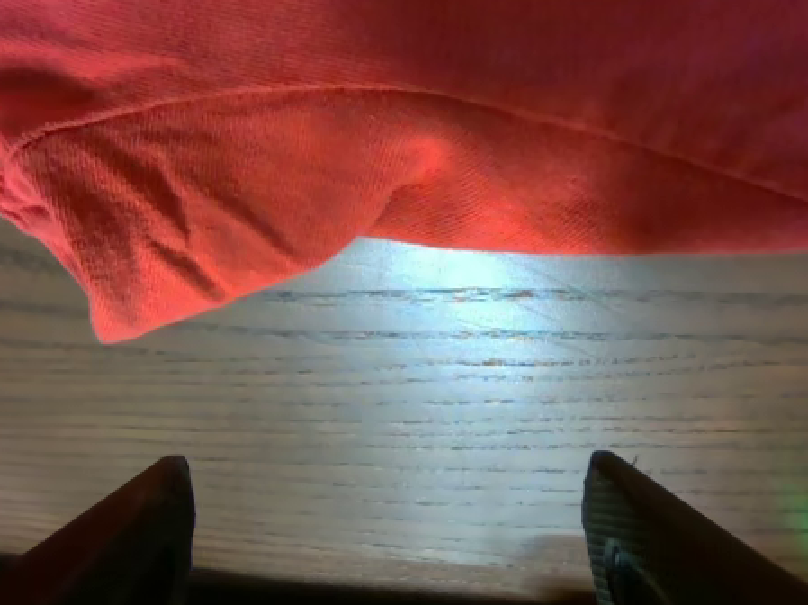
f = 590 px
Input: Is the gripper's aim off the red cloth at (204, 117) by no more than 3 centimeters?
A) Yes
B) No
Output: B) No
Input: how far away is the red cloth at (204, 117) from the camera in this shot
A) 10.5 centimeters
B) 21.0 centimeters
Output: A) 10.5 centimeters
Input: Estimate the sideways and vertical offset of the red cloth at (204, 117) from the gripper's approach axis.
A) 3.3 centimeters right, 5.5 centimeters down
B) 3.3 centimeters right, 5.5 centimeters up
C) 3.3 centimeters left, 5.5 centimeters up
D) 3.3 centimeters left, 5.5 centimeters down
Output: C) 3.3 centimeters left, 5.5 centimeters up
